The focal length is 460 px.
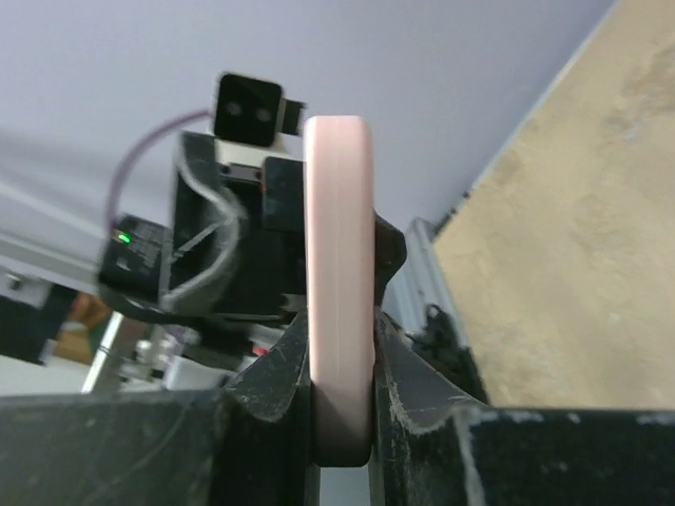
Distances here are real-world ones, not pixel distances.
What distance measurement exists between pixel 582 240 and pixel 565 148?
0.119m

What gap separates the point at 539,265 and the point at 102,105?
0.577m

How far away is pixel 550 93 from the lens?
0.528 m

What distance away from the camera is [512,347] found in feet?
1.418

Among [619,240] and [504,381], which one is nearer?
[619,240]

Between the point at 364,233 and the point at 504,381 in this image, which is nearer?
the point at 364,233

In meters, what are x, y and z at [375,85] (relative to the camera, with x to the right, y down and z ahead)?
(0.049, -0.211, 0.578)

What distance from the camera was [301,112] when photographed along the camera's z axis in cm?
30.3

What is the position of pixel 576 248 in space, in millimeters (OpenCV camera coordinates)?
(216, -4, 406)

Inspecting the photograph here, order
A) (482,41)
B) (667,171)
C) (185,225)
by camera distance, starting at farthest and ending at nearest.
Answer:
(482,41) → (667,171) → (185,225)

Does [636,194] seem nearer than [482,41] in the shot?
Yes

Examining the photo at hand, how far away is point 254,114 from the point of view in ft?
0.938

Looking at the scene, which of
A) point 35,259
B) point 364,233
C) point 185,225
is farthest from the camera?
point 35,259

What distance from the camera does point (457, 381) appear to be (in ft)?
1.523

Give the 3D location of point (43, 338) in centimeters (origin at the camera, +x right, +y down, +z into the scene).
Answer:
(-67.8, 19.8, 106.2)

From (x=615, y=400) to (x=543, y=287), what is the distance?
127 millimetres

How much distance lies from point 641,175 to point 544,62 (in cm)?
25.7

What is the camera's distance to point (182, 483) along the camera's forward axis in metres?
0.033

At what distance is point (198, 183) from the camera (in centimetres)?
21.2

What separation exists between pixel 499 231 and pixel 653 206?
178 millimetres

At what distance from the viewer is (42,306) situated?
1.065 meters

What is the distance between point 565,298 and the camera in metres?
0.395

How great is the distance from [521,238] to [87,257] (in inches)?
24.11
